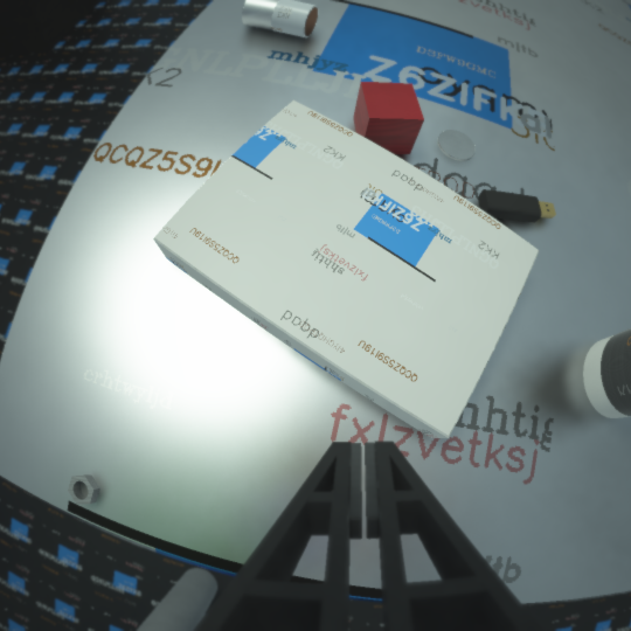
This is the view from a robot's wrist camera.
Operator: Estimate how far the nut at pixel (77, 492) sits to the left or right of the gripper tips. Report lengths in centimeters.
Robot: 12.9 to the left
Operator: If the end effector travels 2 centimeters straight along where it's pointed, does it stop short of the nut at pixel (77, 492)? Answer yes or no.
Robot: Yes
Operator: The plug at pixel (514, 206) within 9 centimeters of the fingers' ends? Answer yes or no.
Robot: No
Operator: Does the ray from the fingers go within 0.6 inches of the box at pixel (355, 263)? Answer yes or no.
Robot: No
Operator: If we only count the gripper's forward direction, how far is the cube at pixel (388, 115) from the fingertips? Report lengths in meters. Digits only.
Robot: 0.125
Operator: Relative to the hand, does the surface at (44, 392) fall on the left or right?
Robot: left
